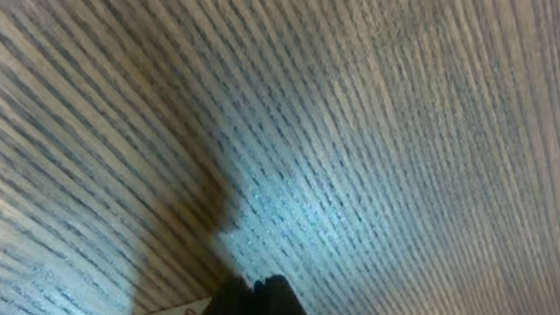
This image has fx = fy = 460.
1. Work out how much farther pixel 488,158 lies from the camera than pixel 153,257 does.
The range offset of pixel 488,158 beyond pixel 153,257 is 2.2cm.
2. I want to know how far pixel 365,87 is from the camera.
Measured from the camera, pixel 365,87 is 9.6cm away.
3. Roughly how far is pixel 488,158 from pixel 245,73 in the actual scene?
A straight line from pixel 488,158 to pixel 245,73 would be 7.4cm long.
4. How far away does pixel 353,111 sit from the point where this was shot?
Pixel 353,111 is at a depth of 9.9cm.
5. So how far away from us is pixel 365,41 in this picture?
Pixel 365,41 sits 9.0cm from the camera.
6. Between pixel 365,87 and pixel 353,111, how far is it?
The direct distance between pixel 353,111 and pixel 365,87 works out to 0.6cm.
